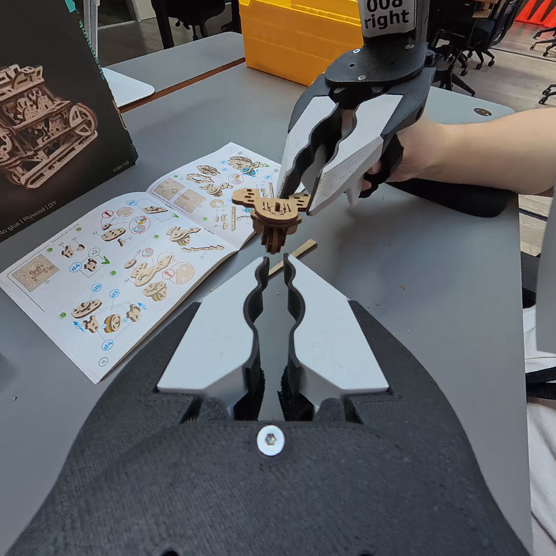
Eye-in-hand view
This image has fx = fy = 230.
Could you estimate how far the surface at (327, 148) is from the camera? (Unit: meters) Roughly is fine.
about 0.20 m
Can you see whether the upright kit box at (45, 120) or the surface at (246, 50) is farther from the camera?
the surface at (246, 50)
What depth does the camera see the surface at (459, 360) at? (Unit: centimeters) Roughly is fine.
about 19 cm
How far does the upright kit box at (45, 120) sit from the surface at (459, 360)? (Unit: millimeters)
about 412 mm
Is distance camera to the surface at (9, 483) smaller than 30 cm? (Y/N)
Y
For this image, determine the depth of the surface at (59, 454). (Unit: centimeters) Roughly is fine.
about 14 cm
